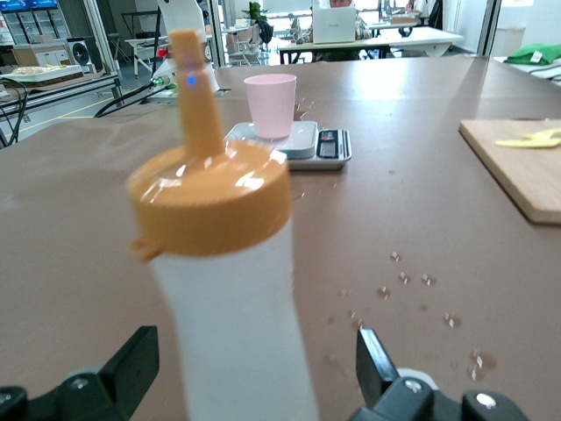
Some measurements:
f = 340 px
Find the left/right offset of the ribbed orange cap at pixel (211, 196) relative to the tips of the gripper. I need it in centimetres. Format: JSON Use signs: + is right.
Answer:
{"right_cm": -0.9}
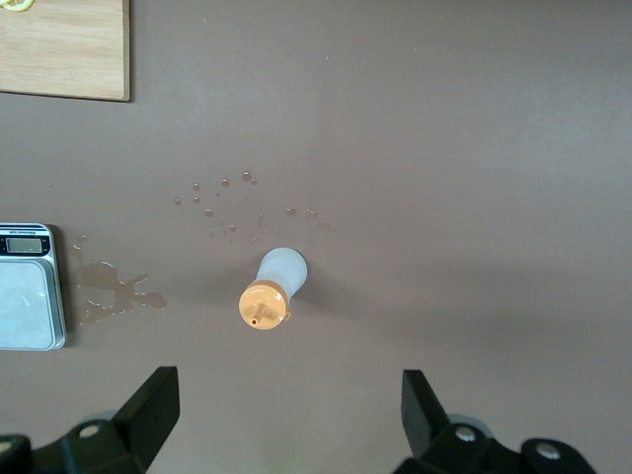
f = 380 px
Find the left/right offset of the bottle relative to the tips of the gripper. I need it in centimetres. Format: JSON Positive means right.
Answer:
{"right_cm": -4.6}
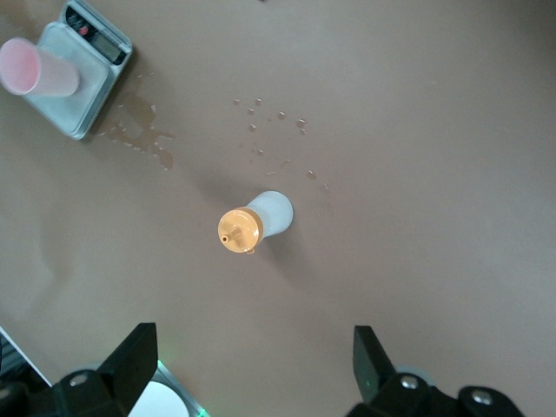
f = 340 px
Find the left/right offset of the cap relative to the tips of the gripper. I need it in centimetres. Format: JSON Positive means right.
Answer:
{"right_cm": -3.4}
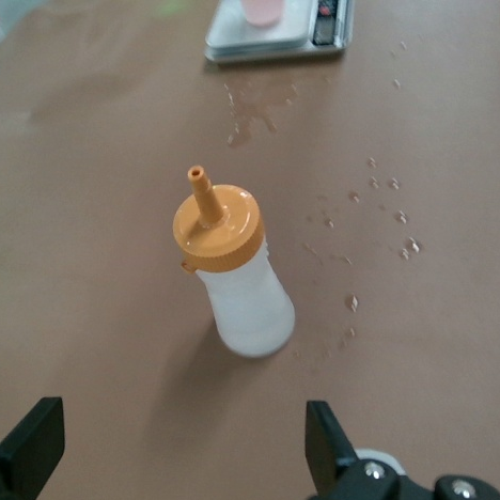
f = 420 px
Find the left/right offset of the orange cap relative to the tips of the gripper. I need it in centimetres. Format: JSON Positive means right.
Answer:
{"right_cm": 1.4}
